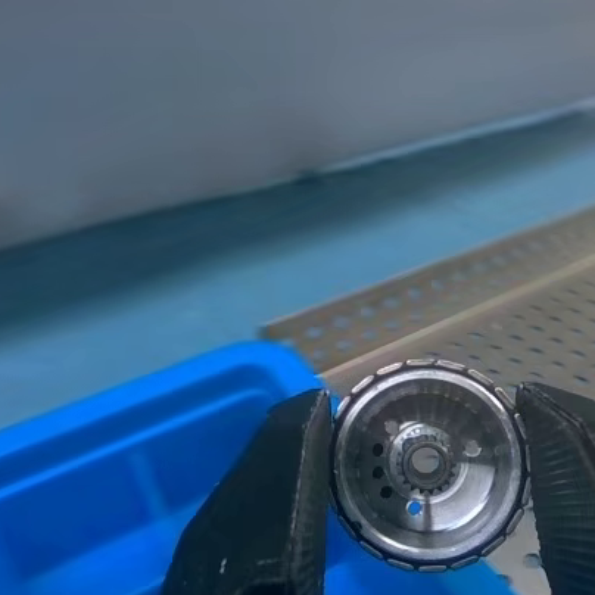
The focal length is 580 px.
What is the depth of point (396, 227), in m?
0.420
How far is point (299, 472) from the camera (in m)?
0.076
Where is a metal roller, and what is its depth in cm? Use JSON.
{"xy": [430, 460], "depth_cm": 10.6}
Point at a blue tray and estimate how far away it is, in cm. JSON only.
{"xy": [47, 520], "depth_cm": 19.1}
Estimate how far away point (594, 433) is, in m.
0.080
